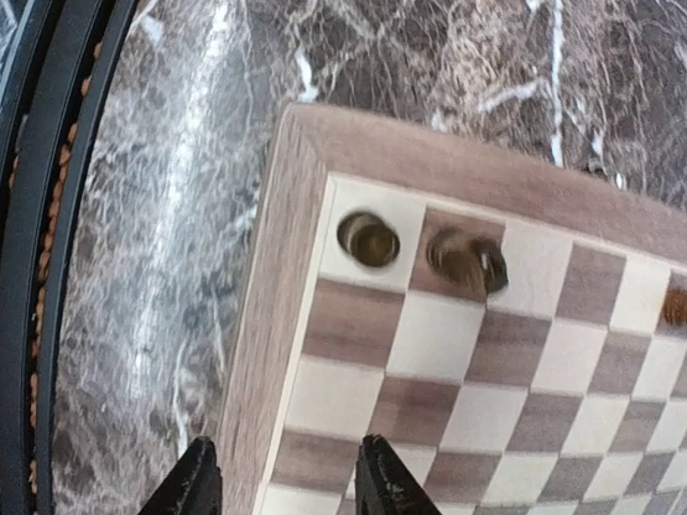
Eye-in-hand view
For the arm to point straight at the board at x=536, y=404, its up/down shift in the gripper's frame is 3.2 cm down.
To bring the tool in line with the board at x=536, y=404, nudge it right.
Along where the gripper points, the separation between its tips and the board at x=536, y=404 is 3.7 cm.
